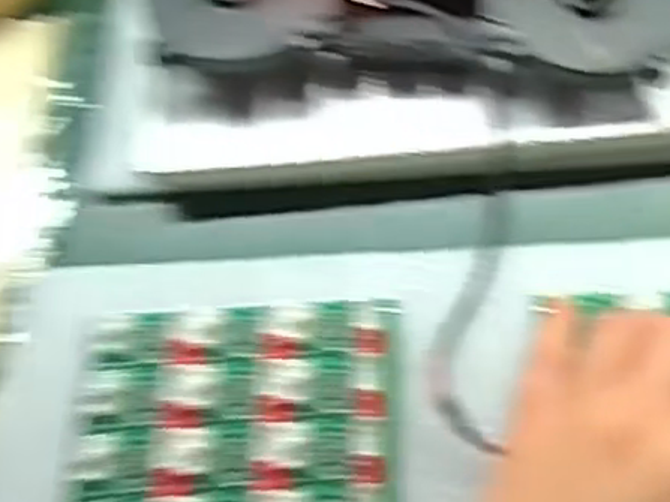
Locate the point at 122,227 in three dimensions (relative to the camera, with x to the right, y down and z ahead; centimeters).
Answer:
(-8.2, -1.1, 40.2)

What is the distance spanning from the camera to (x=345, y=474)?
0.33 m

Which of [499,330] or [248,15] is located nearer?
[499,330]

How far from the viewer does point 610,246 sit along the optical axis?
1.172 ft

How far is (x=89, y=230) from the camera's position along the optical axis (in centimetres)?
40.8

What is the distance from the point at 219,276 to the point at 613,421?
0.17 m

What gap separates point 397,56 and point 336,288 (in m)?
0.10

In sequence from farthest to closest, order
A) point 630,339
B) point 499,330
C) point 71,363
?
point 71,363, point 499,330, point 630,339

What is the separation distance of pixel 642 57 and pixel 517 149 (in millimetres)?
60

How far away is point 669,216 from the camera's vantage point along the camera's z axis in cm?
36.0

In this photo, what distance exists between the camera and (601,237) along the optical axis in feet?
1.18

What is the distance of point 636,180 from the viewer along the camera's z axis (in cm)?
36.7

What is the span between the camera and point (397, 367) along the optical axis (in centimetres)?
34.4

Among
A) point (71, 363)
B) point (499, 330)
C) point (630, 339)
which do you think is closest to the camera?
point (630, 339)

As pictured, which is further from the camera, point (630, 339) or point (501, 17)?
point (501, 17)

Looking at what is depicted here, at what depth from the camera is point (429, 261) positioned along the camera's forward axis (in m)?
0.36

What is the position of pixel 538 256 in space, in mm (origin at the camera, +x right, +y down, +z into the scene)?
(78, 2, 356)

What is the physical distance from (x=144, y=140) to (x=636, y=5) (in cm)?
20.2

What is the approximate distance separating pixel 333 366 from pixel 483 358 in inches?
2.08

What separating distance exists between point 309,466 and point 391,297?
0.213 ft

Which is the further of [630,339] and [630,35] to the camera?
[630,35]

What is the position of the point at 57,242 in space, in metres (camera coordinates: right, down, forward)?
(-0.107, -0.005, 0.408)

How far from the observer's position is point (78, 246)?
1.323 ft
